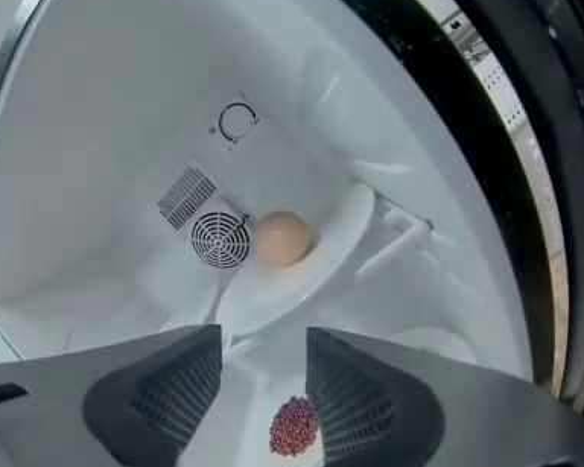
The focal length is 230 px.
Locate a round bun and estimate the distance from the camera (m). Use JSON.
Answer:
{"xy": [285, 238], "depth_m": 0.165}

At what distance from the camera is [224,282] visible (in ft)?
1.024

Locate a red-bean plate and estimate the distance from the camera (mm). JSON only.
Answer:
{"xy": [294, 429], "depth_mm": 268}

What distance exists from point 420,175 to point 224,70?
22.4 cm

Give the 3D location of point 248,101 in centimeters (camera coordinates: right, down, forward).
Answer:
(-4.7, -15.4, 23.9)

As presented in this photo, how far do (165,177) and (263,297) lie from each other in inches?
8.79

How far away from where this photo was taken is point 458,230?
85 millimetres

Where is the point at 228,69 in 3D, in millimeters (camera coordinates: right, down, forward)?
(-62, -173, 201)

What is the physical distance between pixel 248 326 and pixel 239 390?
0.316 metres

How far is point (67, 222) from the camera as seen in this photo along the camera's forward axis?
176 mm

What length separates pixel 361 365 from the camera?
74 millimetres

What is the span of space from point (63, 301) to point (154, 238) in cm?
15.7

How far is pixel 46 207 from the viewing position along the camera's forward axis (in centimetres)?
13.2

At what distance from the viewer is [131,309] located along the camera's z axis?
0.293 meters

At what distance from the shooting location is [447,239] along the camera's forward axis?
99mm

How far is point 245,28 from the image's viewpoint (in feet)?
0.287

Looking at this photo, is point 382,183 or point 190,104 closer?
point 382,183

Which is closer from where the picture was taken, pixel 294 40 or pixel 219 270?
pixel 294 40

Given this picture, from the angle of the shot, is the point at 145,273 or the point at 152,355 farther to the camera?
the point at 145,273
